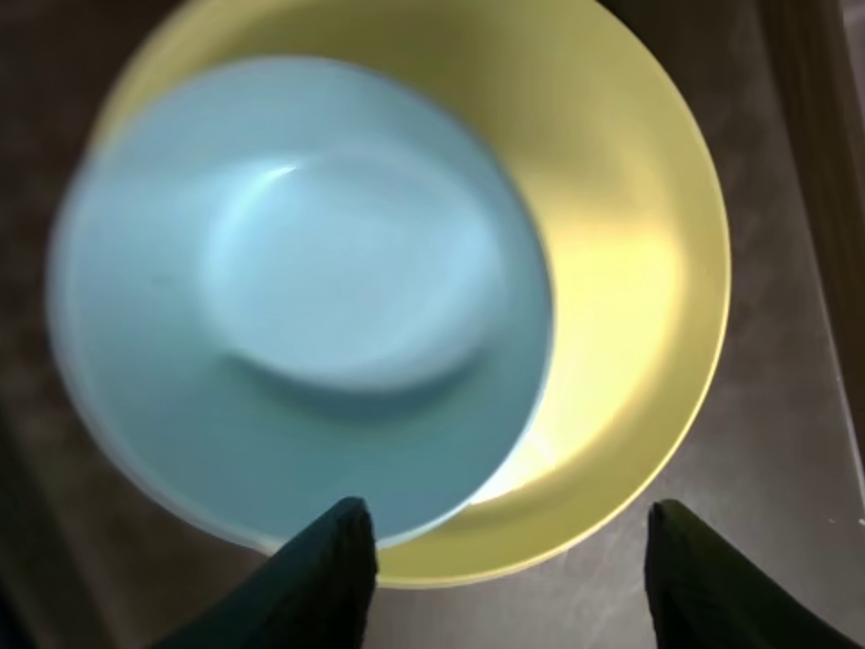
Prompt: Which way must the plate at [536, 65] move to reach the light blue bowl at [303, 307], left or right?
Response: left

Prompt: Up or down in the image: which way must the light blue bowl at [303, 307] move to reach the plate at [536, 65]?
Response: up

Prompt: Is a gripper opening of 6 cm wide enough to fit around the light blue bowl at [303, 307]? True or false?
Response: false

